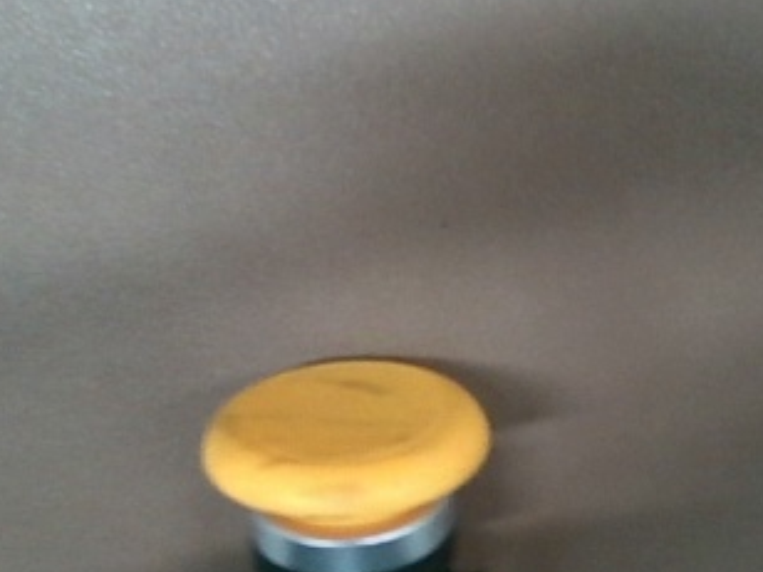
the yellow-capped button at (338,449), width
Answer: 0.037 m
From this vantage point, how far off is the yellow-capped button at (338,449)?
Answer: 0.122 m
